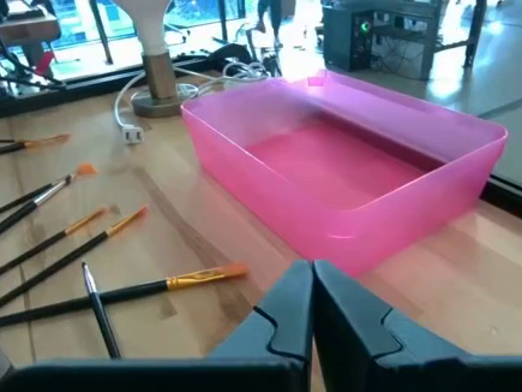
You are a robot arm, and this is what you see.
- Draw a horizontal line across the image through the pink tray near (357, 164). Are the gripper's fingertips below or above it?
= below
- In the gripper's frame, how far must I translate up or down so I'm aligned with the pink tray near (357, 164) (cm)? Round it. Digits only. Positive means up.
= -4
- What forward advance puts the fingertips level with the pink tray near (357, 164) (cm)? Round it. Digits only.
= 31
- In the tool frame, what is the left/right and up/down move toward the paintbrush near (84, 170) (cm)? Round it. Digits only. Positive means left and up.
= [+23, -5]
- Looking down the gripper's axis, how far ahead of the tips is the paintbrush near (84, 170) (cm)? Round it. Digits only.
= 32
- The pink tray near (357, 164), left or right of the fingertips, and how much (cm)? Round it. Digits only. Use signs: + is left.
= -7
